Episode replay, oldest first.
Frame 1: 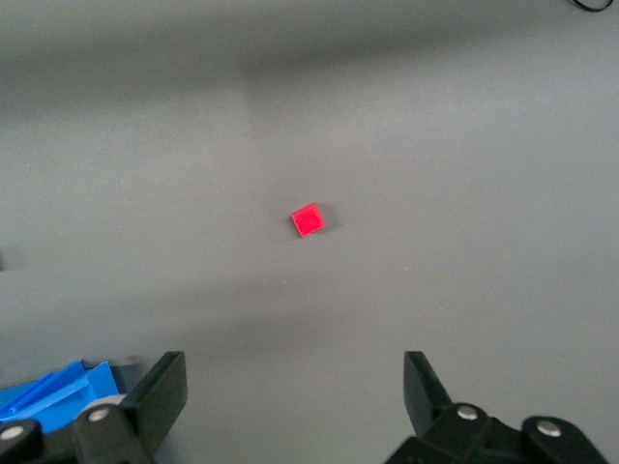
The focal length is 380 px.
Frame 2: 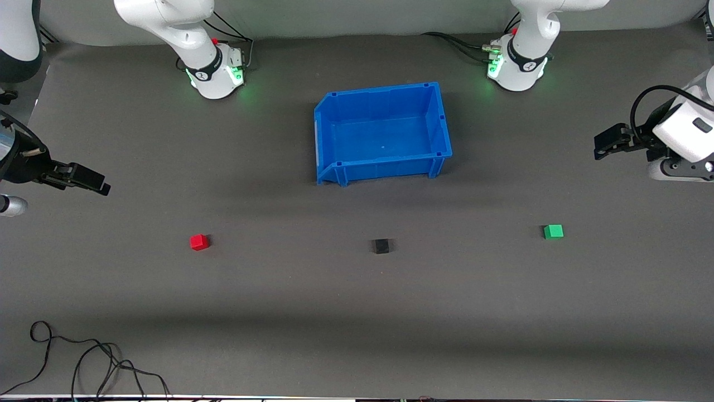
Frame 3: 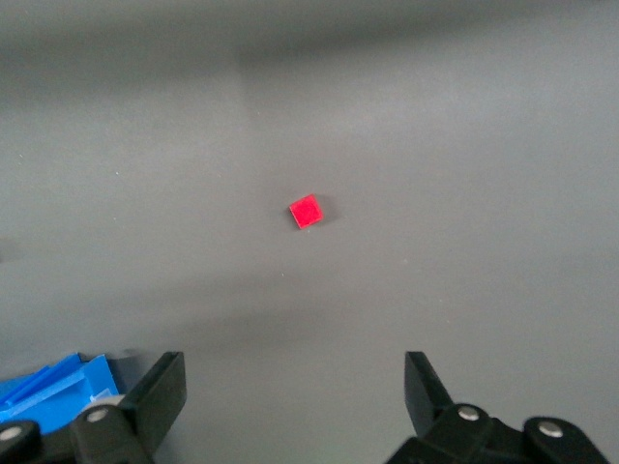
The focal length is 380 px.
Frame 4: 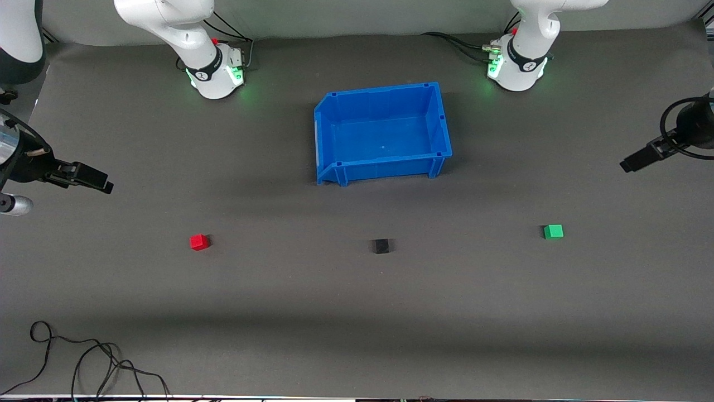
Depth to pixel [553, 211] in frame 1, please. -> About 0.558 m
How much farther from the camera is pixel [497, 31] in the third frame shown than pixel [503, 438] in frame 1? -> 0.406 m
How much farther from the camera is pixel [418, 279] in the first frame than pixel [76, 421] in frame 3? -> 0.480 m
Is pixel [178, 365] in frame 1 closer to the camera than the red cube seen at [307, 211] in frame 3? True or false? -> True
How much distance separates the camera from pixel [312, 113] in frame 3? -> About 0.534 m
